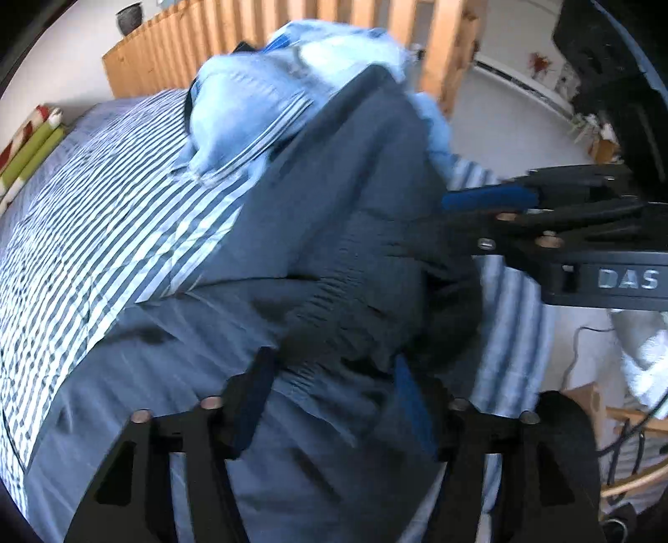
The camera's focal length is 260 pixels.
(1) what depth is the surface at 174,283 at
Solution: 22.0cm.
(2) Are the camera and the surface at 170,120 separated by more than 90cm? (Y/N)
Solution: N.
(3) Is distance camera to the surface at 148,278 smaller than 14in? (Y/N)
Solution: Y.
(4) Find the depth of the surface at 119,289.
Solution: 21.6cm.
